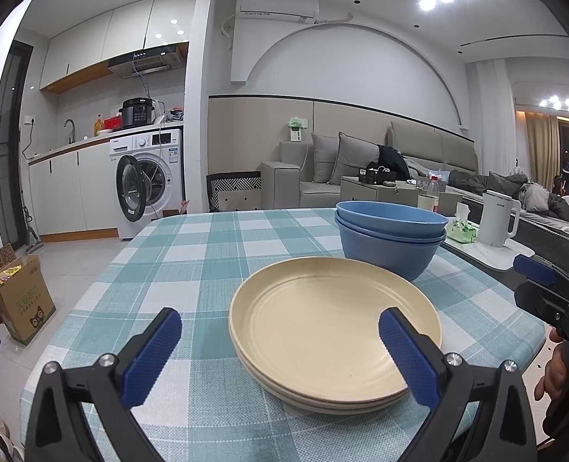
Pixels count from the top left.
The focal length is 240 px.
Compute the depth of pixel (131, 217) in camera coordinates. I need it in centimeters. The depth is 143.0 centimeters.
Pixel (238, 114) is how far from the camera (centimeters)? About 205.4 centimeters from the camera.
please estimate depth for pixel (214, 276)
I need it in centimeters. I'd estimate 33.4 centimeters.
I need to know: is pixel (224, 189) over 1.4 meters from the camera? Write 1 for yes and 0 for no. 1
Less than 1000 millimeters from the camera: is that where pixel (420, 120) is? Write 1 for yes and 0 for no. 0
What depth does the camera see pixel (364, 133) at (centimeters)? Its depth is about 234.5 centimeters.
